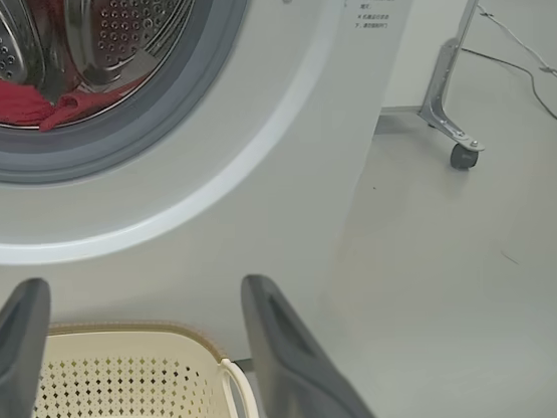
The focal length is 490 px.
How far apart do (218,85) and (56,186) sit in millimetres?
157

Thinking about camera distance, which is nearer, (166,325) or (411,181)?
(166,325)

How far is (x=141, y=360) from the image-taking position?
0.479 metres

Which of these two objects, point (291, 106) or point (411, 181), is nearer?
point (291, 106)

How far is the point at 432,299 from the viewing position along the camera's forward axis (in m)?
0.826

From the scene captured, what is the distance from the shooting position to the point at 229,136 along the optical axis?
0.424 m

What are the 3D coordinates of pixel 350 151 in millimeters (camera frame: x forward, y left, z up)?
(462, -59, 50)

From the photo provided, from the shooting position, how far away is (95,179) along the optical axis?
400mm

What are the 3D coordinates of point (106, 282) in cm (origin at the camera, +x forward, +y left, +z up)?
(45.3, 16.3, -7.1)

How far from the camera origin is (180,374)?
0.478 meters

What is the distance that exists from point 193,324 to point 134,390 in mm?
97

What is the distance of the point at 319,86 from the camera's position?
1.378 feet

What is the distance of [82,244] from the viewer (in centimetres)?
41.7

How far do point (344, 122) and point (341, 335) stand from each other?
0.365 meters

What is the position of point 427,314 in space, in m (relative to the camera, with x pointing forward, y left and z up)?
(0.798, -0.211, -0.156)

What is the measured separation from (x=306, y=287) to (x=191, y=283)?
0.134 meters

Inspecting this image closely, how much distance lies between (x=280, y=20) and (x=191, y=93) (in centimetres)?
8.3

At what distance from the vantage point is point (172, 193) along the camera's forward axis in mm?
434

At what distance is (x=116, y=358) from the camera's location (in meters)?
0.472

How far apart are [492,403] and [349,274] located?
0.245 meters
